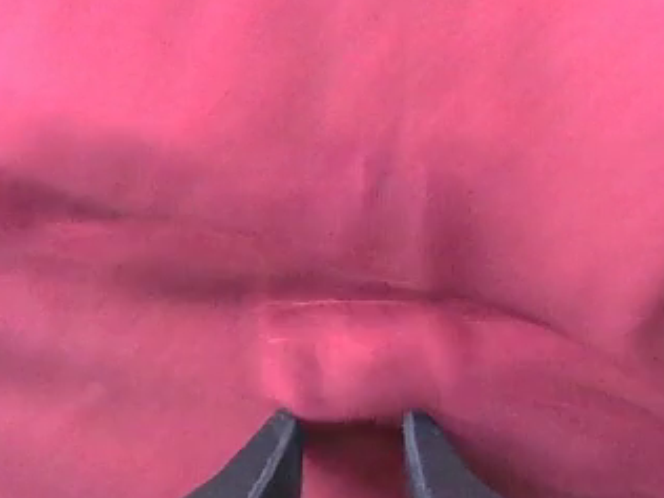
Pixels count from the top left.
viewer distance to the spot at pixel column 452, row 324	15.0 cm
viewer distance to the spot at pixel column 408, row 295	15.6 cm
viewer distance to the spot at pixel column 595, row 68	14.3 cm
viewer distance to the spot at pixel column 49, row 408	17.9 cm
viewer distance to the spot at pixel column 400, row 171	15.5 cm
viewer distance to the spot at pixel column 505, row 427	14.6 cm
